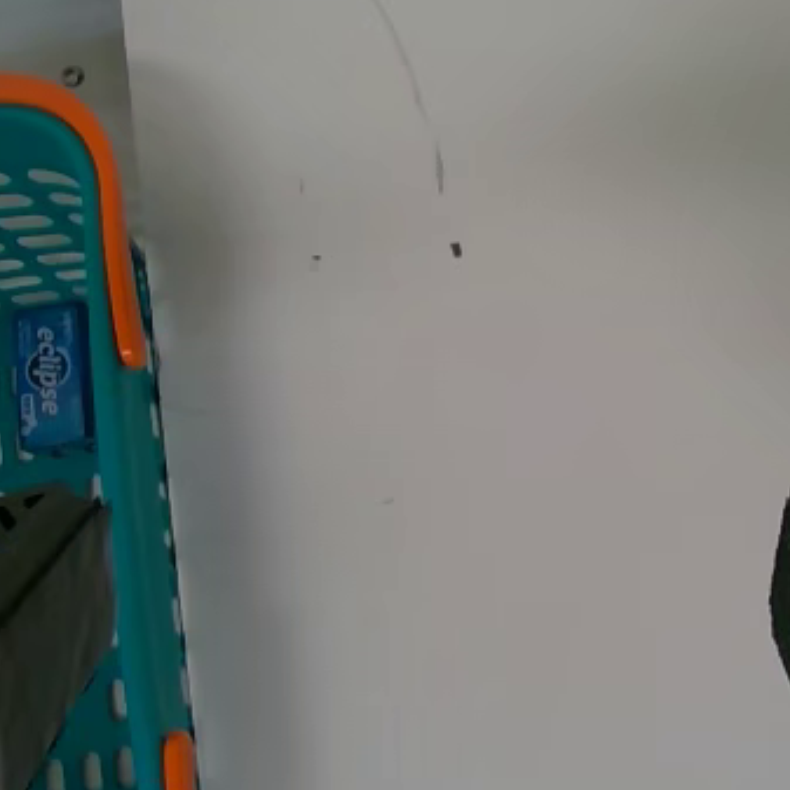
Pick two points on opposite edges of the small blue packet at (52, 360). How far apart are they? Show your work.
True size ≈ 8.0 cm
Edges: (49, 307), (58, 452)
Apparent size = sqrt((58 - 49)^2 + (452 - 307)^2) = 145 px
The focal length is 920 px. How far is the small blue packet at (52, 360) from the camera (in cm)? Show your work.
Distance = focal length * true size / apparent size = 920 * 8.0 / 145 = 50.8 cm
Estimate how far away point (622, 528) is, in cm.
36.0
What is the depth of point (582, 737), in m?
0.35
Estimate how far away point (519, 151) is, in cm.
38.6
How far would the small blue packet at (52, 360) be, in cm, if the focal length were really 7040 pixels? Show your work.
Distance = focal length * true size / apparent size = 7040 * 8.0 / 145 = 388.4 cm
